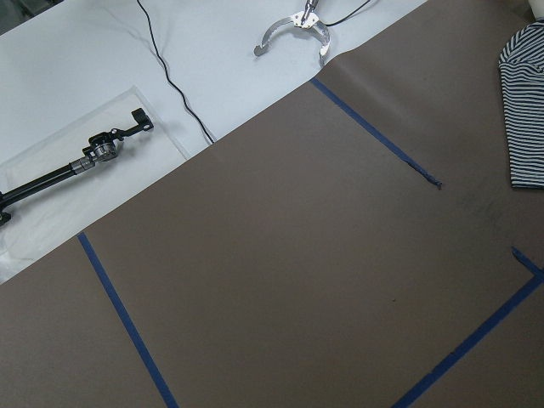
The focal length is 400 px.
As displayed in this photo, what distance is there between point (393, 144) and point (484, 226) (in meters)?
0.156

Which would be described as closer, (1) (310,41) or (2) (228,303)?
(2) (228,303)

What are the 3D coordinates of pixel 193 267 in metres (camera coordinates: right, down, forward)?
(-0.099, 0.076, 0.493)

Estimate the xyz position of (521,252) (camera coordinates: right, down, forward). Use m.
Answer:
(0.285, 0.052, 0.452)

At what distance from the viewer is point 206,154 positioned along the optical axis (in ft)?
1.863

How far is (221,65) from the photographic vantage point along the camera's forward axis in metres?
0.790

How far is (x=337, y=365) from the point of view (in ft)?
1.387

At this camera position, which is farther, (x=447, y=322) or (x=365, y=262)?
(x=365, y=262)

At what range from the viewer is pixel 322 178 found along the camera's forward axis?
0.528 metres

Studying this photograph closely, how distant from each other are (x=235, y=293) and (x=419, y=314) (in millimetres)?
209

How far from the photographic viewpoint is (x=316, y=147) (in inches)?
21.70

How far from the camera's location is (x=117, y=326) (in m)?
0.470

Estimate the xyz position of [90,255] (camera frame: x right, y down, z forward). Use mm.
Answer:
(-238, 64, 517)

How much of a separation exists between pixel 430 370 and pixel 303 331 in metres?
0.137

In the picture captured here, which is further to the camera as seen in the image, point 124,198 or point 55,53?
point 55,53

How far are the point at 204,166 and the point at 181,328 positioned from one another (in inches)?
8.76

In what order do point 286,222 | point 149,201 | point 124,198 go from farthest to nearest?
point 124,198 > point 149,201 > point 286,222

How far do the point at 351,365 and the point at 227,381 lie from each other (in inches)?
5.30

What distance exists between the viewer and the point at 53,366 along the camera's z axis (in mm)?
457

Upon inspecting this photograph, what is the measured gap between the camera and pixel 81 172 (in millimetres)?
681

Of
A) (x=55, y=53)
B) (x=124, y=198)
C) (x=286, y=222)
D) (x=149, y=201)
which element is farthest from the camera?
(x=55, y=53)

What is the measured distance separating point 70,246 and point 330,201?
349mm

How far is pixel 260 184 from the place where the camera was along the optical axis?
53.5cm
